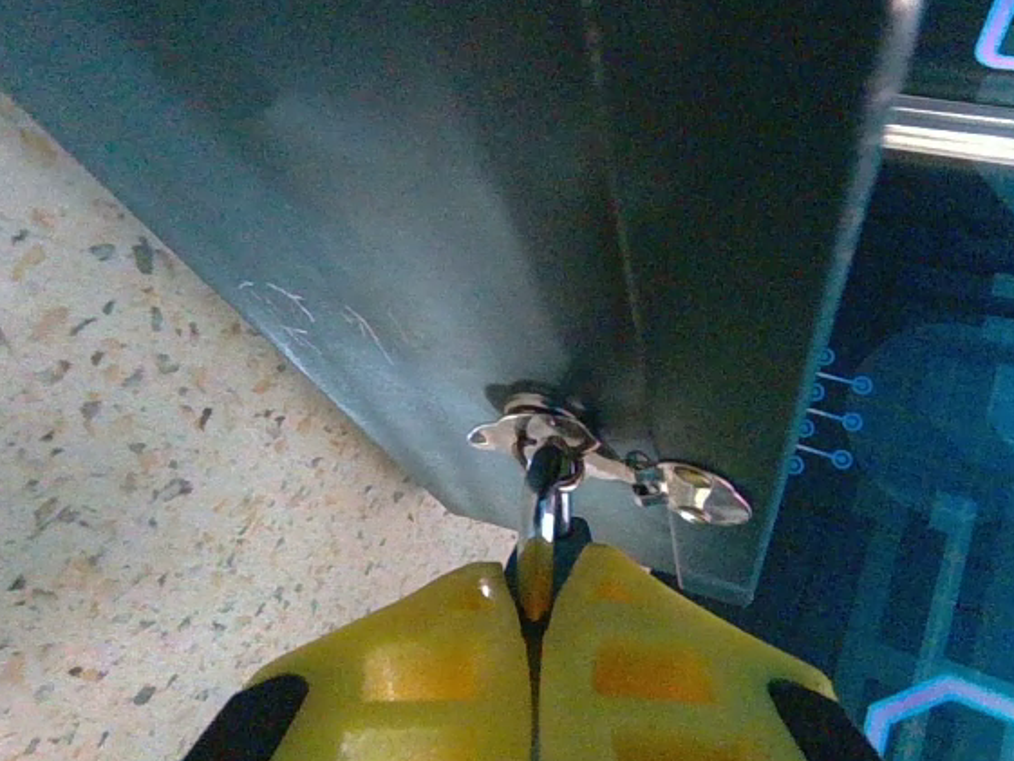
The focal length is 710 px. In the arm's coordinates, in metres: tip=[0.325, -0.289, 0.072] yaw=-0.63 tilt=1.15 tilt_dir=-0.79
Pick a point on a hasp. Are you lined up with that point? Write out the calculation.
Hasp: pixel (615, 469)
Where the gripper would land, going straight down: (199, 464)
Error right in the image ≈ 0.017 m
Error up in the image ≈ 0.010 m
Image right, in the arm's axes = (cos(yaw), sin(yaw)) = (cos(-0.63), sin(-0.63)) = (0.808, -0.589)
Image up, in the arm's axes = (-sin(yaw), cos(yaw)) = (0.589, 0.808)
Move = error right × image right + error up × image up = 0.017 × (0.808, -0.589) + 0.010 × (0.589, 0.808) = (0.020, -0.002) m
New position = tip + move = (0.325, -0.289) + (0.020, -0.002) = (0.345, -0.291) m
Distance to move = √(0.020² + (-0.002)²) = 0.02010 m
Lined up (within 0.02 m)? 0.02010 ≥ 0.02, so no
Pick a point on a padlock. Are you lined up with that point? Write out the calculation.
Padlock: pixel (552, 492)
Where the gripper would land, going straight down: (199, 464)
Error right in the image ≈ 0.007 m
Error up in the image ≈ 0.015 m, after correcting for the viewing angle (in raw pixels, the point is below the landing spot)
Image right, in the arm's axes = (cos(yaw), sin(yaw)) = (cos(-0.63), sin(-0.63)) = (0.808, -0.589)
Image up, in the arm's axes = (-sin(yaw), cos(yaw)) = (0.589, 0.808)
Move = error right × image right + error up × image up = 0.007 × (0.808, -0.589) + 0.015 × (0.589, 0.808) = (0.014, 0.008) m
New position = tip + move = (0.325, -0.289) + (0.014, 0.008) = (0.339, -0.281) m
Distance to move = √(0.014² + 0.008²) = 0.016 m
Lined up (within 0.02 m)? 0.016 < 0.02, so yes
